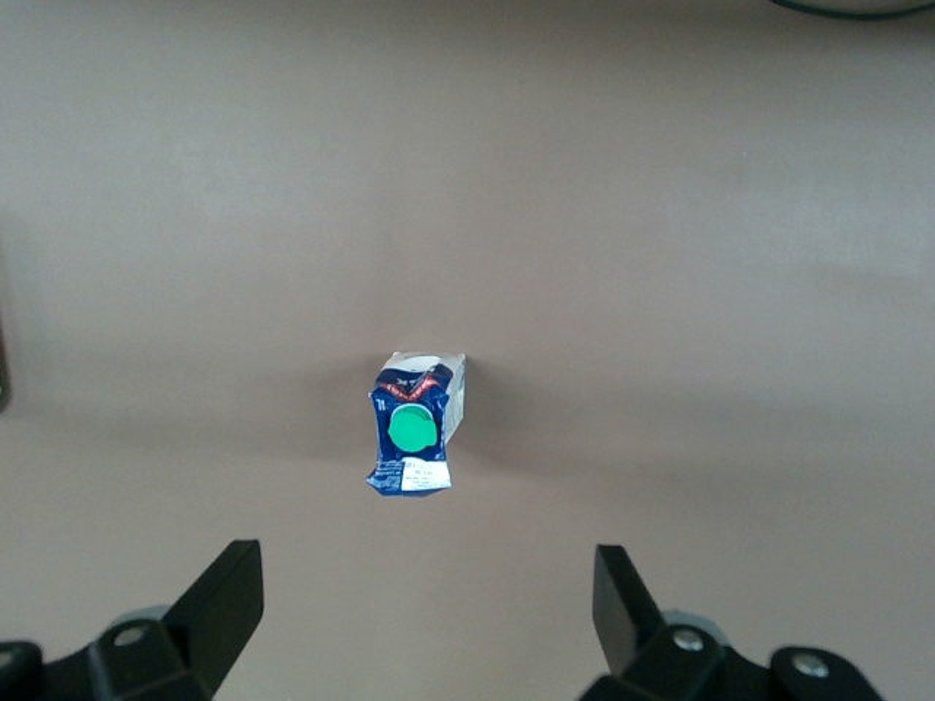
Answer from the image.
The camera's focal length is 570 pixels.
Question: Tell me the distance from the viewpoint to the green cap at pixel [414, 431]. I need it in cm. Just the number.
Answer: 40.9

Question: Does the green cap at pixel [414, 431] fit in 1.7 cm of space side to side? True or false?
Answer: false

